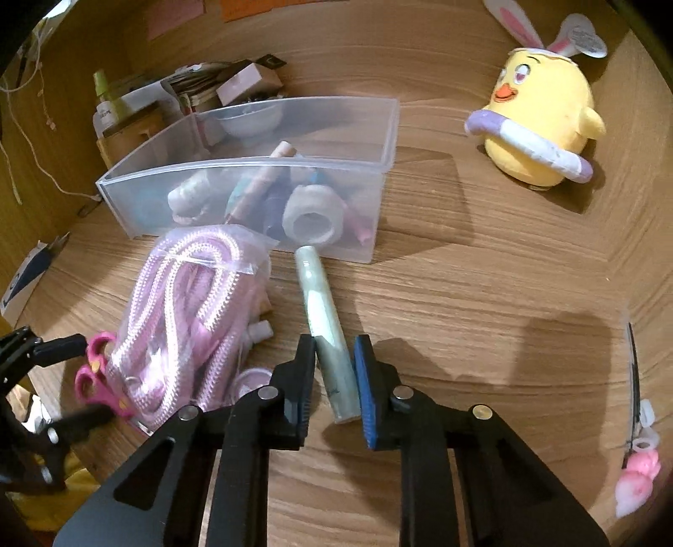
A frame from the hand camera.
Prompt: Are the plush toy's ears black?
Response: No, they're white and pink.

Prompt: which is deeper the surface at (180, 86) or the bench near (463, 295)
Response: the surface at (180, 86)

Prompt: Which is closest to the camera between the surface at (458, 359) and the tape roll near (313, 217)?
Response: the surface at (458, 359)

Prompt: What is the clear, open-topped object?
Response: It is a transparent plastic storage box.

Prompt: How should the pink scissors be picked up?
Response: By the handles, keeping clear of the blades.

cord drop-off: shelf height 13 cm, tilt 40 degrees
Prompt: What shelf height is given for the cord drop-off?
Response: 13 cm

